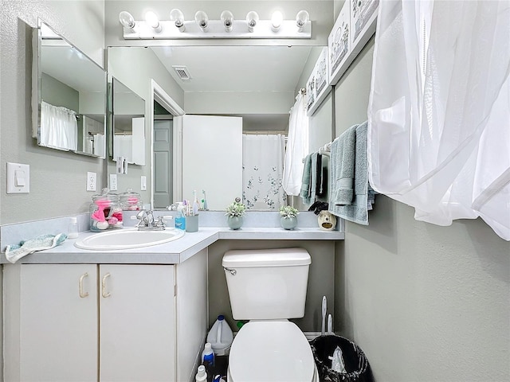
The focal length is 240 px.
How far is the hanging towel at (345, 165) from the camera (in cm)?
105.2
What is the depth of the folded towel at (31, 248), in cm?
96.1
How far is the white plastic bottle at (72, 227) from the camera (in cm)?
123.1
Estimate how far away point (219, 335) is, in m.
1.465
